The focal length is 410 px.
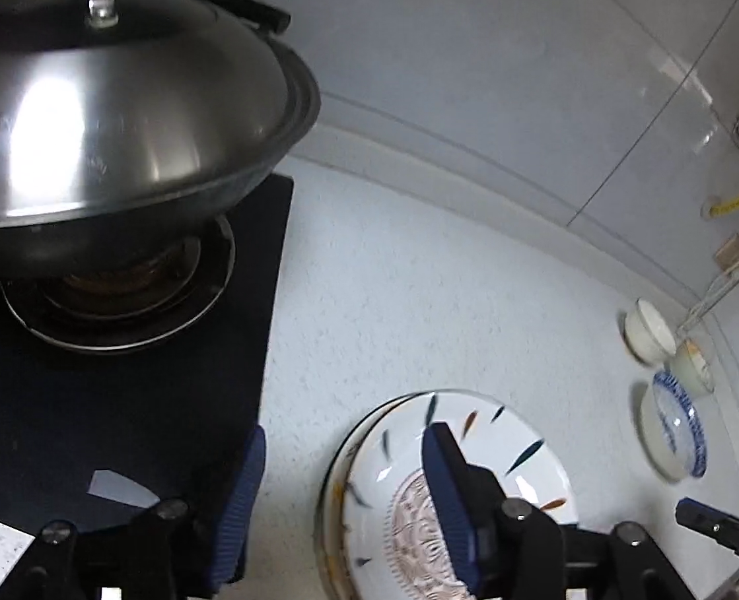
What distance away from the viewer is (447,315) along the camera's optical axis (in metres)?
0.398

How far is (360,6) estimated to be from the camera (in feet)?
1.227

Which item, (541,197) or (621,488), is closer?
(621,488)

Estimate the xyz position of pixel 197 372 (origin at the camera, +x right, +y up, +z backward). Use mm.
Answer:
(-113, -47, -247)

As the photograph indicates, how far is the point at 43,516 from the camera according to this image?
0.144 metres

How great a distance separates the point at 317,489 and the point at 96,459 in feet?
0.459

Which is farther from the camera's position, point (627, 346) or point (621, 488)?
point (627, 346)

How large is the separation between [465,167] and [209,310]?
408 mm

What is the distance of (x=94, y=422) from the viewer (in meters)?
0.195

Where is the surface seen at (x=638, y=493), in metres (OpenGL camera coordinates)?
(0.330, -0.225, -0.370)

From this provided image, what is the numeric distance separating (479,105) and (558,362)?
33.4 cm

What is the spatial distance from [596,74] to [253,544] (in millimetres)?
614

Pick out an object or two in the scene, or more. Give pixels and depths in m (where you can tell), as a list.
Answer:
- patterned plate (489,461)
- counter (417,288): 0.404 m

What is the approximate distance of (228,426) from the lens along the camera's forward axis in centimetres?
23.5

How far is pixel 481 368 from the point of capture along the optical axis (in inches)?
14.52

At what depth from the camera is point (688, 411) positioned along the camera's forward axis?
1.519ft

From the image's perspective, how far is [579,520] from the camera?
1.010 feet

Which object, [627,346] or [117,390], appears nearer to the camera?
[117,390]
